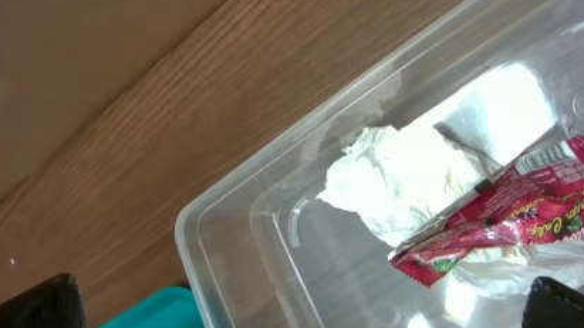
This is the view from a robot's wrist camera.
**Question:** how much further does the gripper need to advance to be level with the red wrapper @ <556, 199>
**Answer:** about 13.9 cm

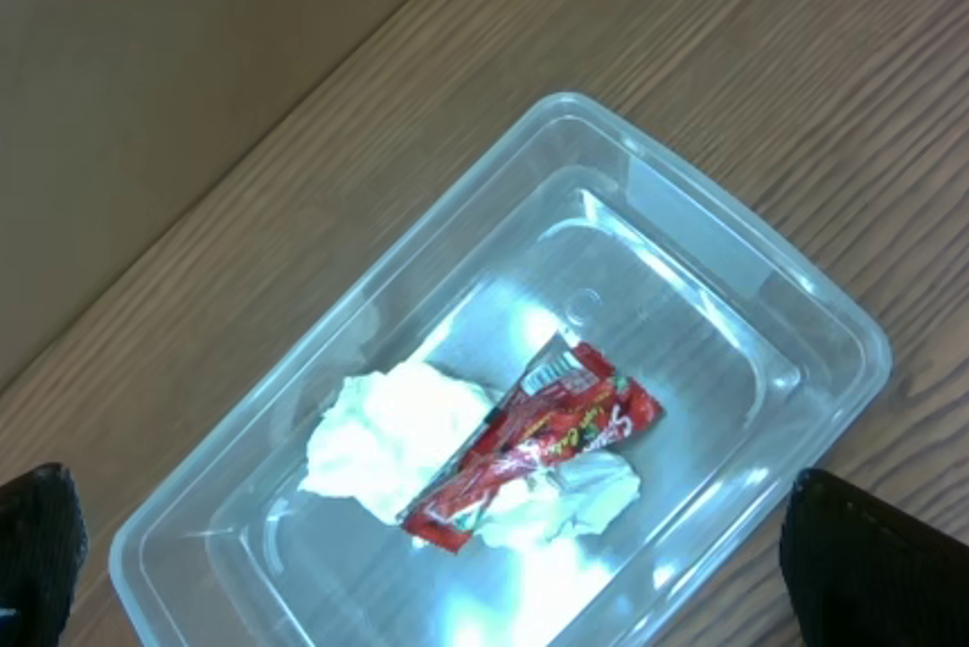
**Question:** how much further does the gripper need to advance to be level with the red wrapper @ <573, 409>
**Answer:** about 22.3 cm

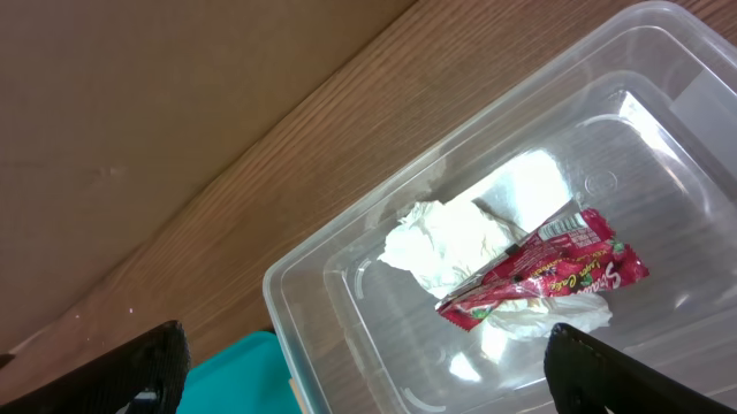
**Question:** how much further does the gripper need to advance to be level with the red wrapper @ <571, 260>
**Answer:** about 13.9 cm

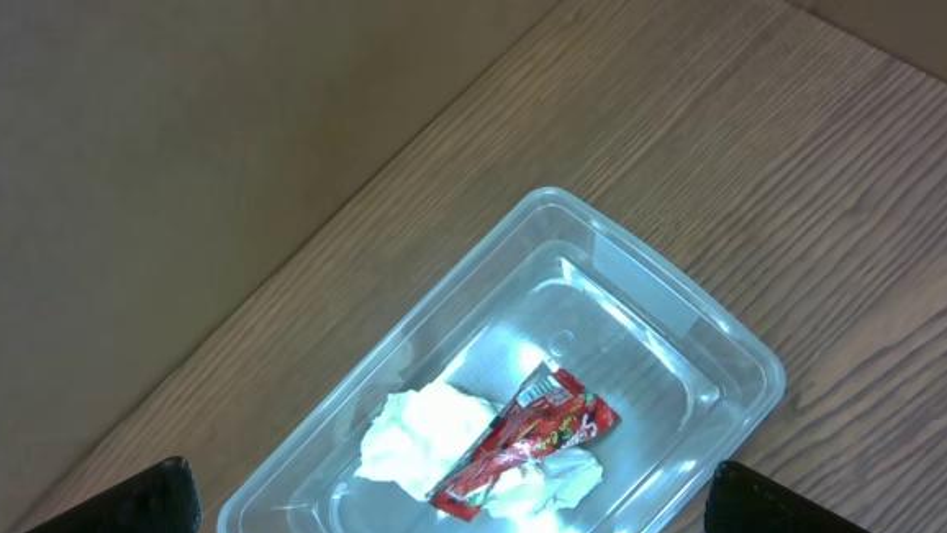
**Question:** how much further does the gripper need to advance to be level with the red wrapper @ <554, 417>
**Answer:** about 22.3 cm

